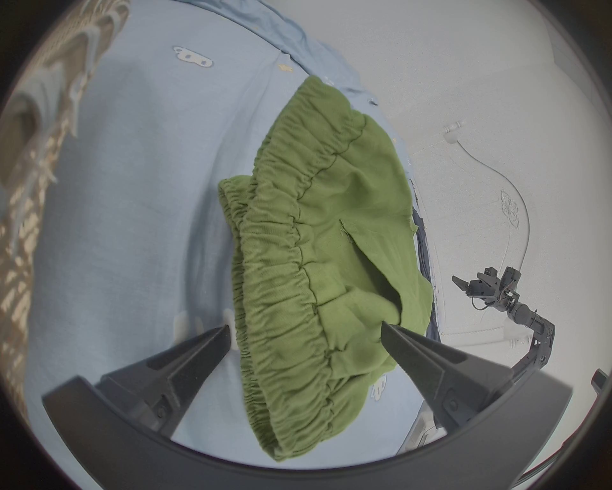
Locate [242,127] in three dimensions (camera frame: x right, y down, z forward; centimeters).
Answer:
(-5.3, -9.9, 11.6)

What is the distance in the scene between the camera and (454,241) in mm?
747

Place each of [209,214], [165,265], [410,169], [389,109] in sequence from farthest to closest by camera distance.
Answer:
[389,109] > [410,169] > [209,214] > [165,265]

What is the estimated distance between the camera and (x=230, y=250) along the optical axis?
8.8 centimetres

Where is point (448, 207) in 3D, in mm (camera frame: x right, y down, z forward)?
(864, -230, 796)

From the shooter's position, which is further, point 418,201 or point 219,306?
point 418,201

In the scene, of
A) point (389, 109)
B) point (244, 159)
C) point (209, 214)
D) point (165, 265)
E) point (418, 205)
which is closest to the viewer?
point (165, 265)

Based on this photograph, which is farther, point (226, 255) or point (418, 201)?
point (418, 201)

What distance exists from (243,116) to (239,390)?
7.96 inches

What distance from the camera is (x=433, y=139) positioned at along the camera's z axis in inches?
34.91

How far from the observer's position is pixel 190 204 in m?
0.077

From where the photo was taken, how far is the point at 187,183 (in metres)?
0.078

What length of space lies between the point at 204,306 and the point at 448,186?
49.62 inches

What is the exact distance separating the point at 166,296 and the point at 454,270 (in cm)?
111.6

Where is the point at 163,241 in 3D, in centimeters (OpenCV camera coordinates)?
(-6.8, -0.2, 6.4)

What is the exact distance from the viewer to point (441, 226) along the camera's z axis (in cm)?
81.4

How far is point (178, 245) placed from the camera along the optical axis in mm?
69

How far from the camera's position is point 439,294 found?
0.754 m

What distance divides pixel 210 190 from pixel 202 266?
0.045 m

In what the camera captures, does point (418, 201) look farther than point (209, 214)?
Yes

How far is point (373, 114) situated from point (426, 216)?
2.440 ft

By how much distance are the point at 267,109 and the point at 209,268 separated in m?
0.172

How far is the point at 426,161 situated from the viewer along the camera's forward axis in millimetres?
924
